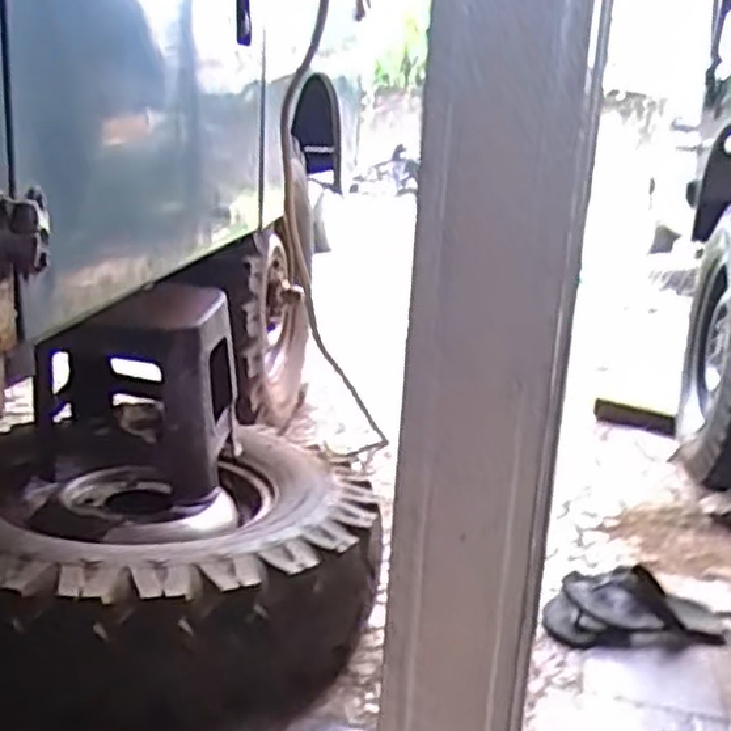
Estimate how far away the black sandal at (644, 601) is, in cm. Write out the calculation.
Endpoints: (542, 625), (720, 619)
True size ≈ 30.5 cm
Size in pixels = √((720 - 542)² + (625 - 619)²) = 178 px
Focal length ≈ 900 px
Depth = focal length · true size / size in pixels = 900 · 30.5 / 178 = 154.2 cm
